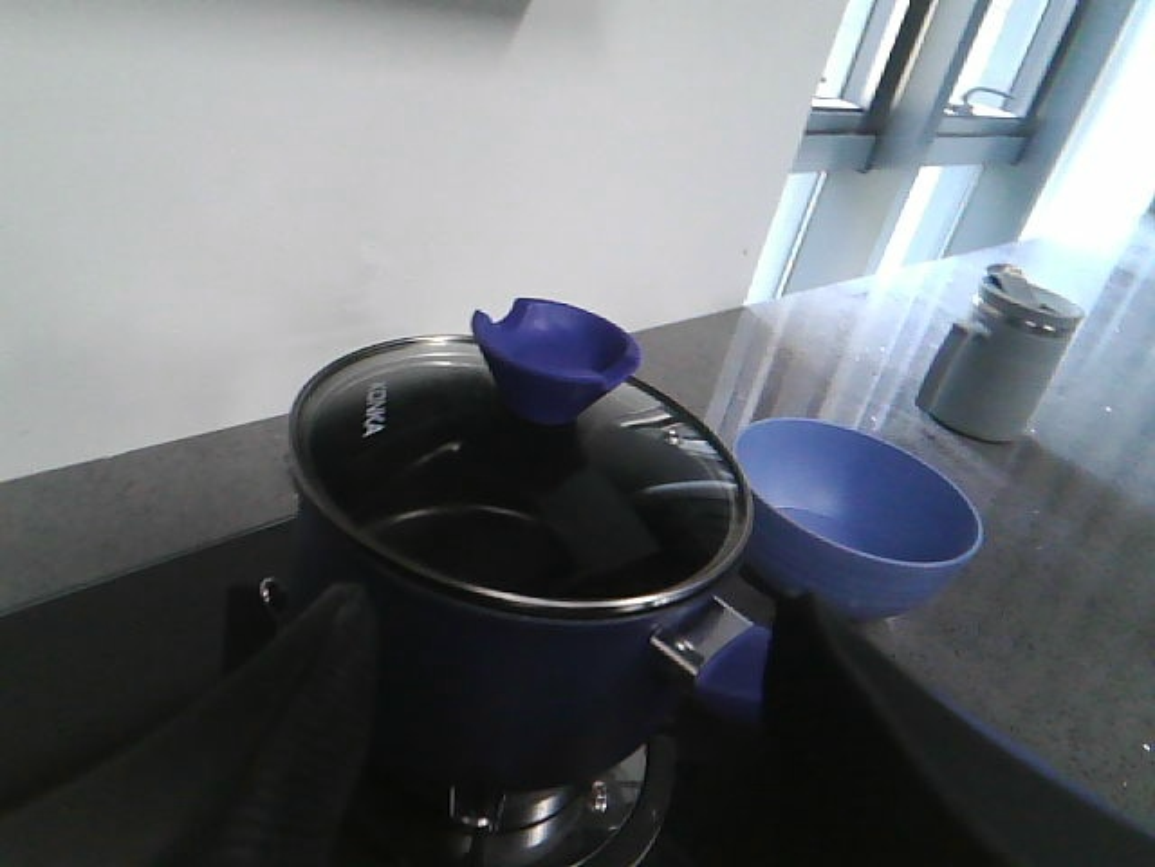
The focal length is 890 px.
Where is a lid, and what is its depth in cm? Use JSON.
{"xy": [374, 438], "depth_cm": 30.4}
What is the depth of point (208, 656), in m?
0.403
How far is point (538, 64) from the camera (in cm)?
58.9
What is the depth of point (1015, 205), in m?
2.280
